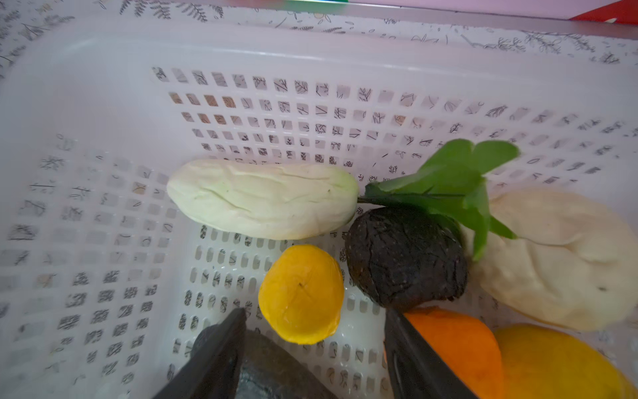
Relative to the camera, is the white basket at pixel (103, 103) nearer than the spot at pixel (148, 300)? (Y/N) -> Y.
Relative to the camera, is the yellow fruit at pixel (301, 293) nearer than the spot at pixel (318, 155)? (Y/N) -> Y.
Relative to the camera, is the spot at pixel (153, 107) nearer than the spot at pixel (368, 171)? (Y/N) -> Y.
Relative to the camera, is the pale vegetable at pixel (263, 198) nearer than the spot at pixel (213, 59)? (Y/N) -> N.
